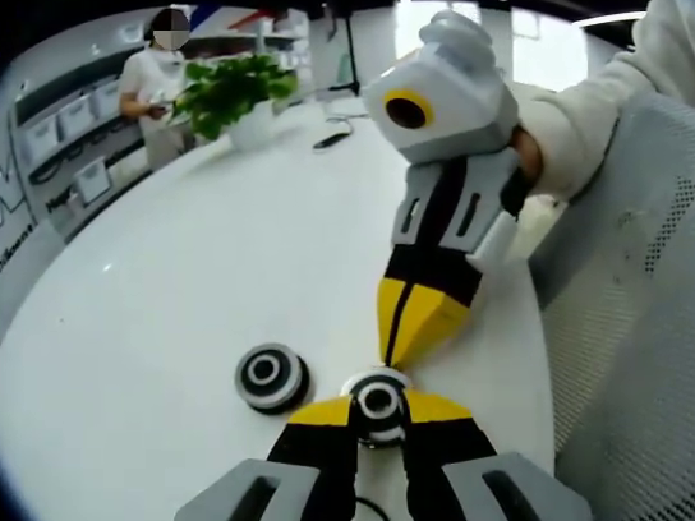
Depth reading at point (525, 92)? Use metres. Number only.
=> 3.412
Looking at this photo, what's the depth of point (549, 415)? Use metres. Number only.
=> 0.102
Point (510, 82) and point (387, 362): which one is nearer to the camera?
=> point (387, 362)
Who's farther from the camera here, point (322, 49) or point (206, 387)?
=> point (322, 49)
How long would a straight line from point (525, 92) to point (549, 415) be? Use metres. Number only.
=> 5.481
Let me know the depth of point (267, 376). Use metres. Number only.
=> 0.138
